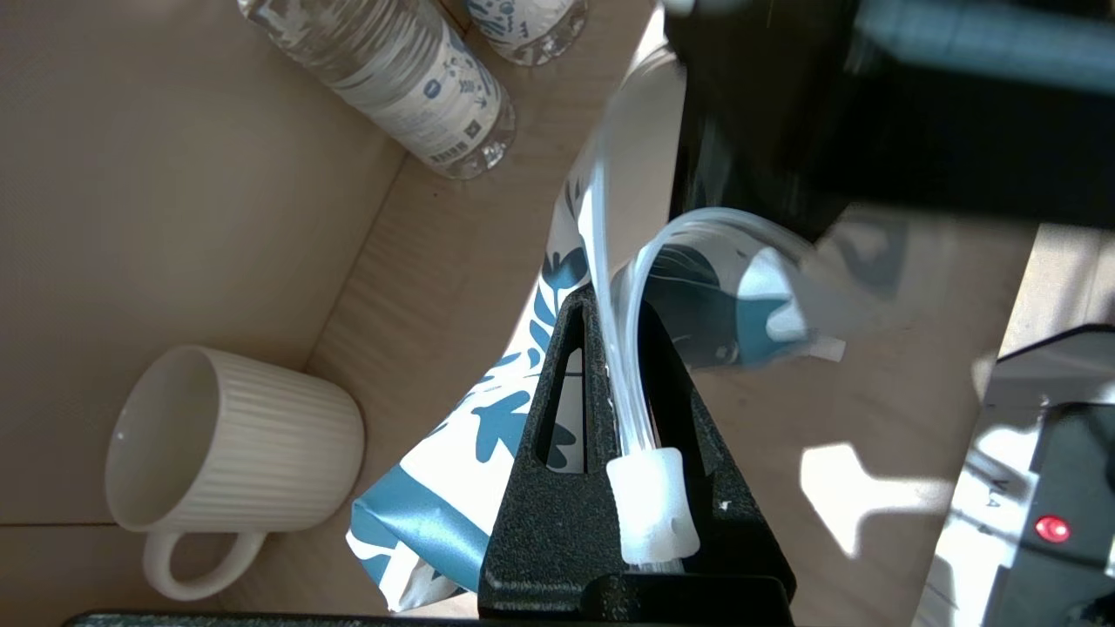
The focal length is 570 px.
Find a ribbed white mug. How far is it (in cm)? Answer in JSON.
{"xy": [238, 436], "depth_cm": 26.2}
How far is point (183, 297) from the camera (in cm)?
30.5
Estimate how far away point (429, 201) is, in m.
0.38
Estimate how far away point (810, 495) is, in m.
0.23
